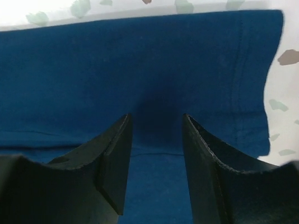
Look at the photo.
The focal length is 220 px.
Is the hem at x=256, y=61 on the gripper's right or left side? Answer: right
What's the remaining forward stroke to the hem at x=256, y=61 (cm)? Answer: approx. 3.6cm
